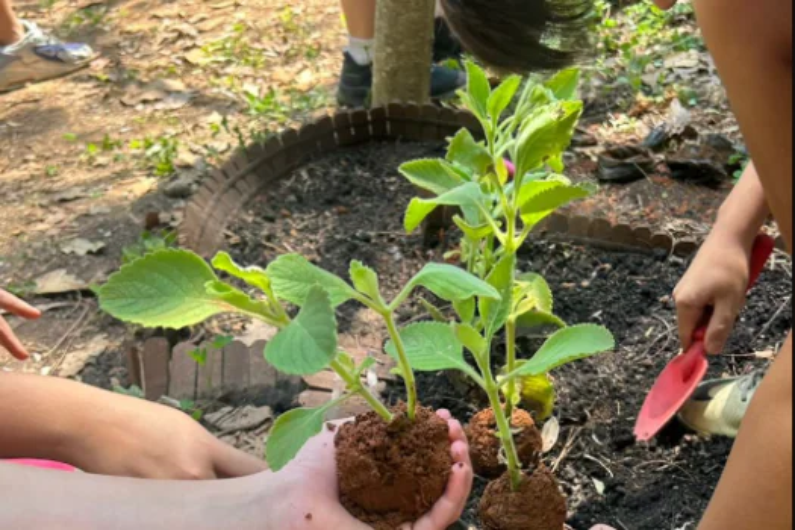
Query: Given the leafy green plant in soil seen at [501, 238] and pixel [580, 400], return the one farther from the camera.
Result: pixel [580, 400]
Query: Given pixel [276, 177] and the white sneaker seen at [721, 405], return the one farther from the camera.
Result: pixel [276, 177]
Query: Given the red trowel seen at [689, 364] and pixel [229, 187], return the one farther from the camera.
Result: pixel [229, 187]
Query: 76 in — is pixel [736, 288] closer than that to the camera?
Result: yes
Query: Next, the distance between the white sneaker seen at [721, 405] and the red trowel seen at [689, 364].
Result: about 6.6 cm
